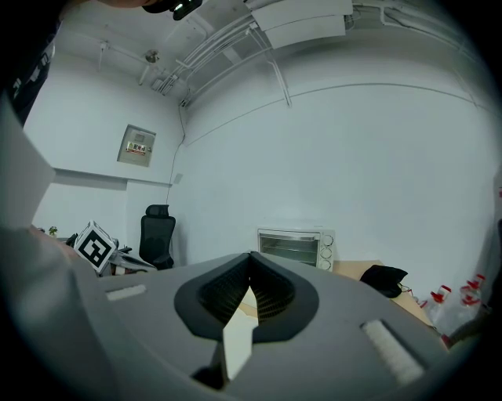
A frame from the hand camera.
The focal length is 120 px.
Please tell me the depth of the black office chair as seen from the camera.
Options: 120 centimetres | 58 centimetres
120 centimetres
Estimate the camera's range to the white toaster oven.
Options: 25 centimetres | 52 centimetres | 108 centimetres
52 centimetres
